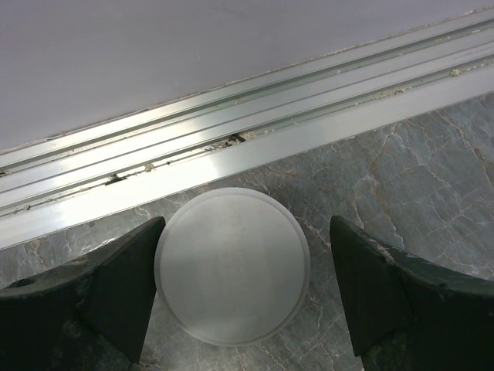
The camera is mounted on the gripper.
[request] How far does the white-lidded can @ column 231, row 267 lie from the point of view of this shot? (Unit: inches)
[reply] 4.9 inches
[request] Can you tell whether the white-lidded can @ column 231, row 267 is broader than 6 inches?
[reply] Nope
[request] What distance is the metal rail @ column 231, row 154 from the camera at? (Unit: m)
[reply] 0.216 meters
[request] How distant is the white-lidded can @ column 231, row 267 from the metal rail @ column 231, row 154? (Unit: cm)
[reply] 10.8 centimeters
